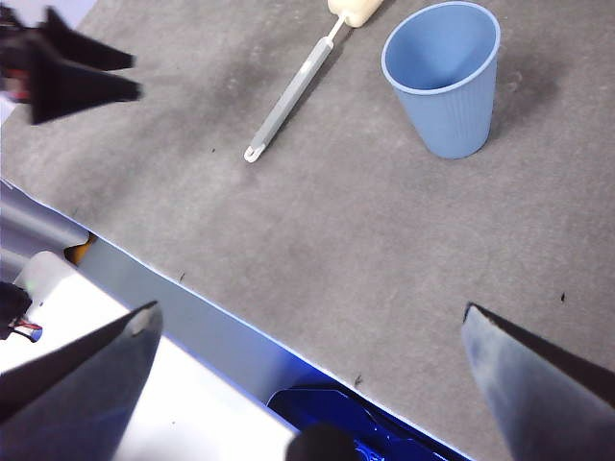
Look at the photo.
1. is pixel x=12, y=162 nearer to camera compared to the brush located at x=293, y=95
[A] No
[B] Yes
[A] No
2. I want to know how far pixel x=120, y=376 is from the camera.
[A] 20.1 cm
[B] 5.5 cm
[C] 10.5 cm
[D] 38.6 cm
[C] 10.5 cm
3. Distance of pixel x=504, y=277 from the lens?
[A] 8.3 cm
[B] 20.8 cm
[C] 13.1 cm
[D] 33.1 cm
[D] 33.1 cm
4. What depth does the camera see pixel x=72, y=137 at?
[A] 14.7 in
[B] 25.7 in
[B] 25.7 in
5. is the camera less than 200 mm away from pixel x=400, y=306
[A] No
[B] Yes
[A] No
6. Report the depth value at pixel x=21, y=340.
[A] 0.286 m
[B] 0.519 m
[B] 0.519 m
